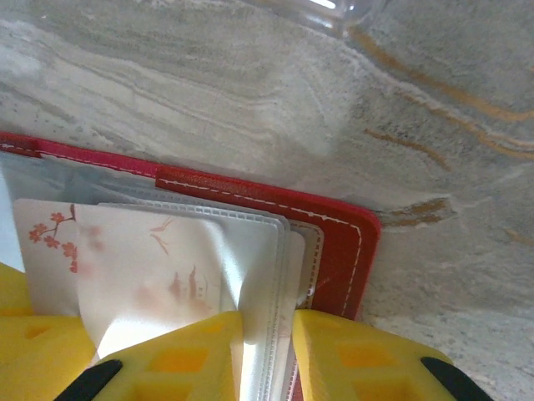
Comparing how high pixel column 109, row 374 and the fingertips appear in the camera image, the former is lower.
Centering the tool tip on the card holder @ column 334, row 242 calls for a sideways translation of 1.5 cm right.
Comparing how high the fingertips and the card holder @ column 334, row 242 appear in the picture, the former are lower.
